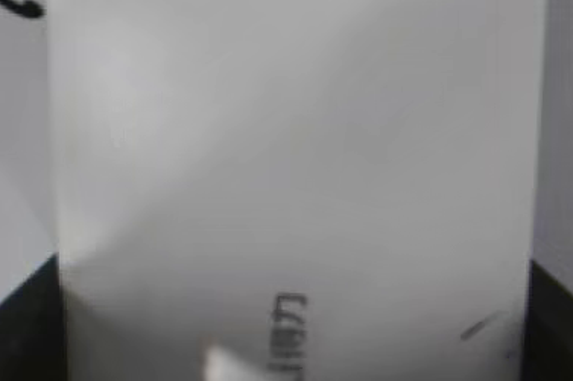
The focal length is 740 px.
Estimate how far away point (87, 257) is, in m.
0.10
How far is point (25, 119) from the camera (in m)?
0.13
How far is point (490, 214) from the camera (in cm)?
9.4
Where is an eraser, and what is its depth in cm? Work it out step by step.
Position in the image: (292, 102)
Edge pixels: (55, 185), (534, 185)
Size in the image = 534 - 55 = 479 px
Real size ≈ 6.1 cm
Depth = focal length · real size / size in the image = 740 · 6.1 / 479 = 9.4 cm
